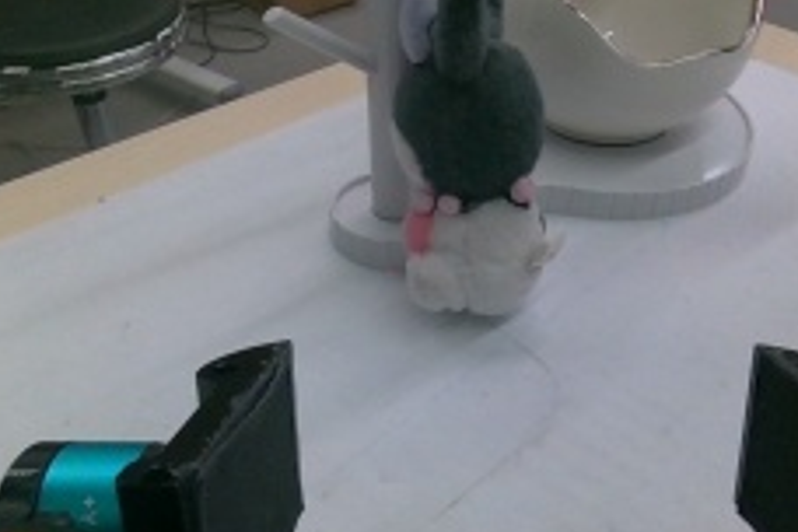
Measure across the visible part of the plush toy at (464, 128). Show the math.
Actual span ≈ 5.1 cm
Opposite edges: (398, 134), (541, 122)
Apparent span = sqrt((541 - 398)^2 + (134 - 122)^2) = 144 px
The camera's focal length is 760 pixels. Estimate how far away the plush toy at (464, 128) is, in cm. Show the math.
Distance = focal length * actual span / apparent span = 760 * 5.1 / 144 = 26.9 cm
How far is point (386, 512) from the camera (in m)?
0.246
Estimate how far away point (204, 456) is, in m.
0.074
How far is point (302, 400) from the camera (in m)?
0.279
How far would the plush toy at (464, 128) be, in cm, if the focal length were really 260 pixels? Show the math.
Distance = focal length * actual span / apparent span = 260 * 5.1 / 144 = 9.2 cm
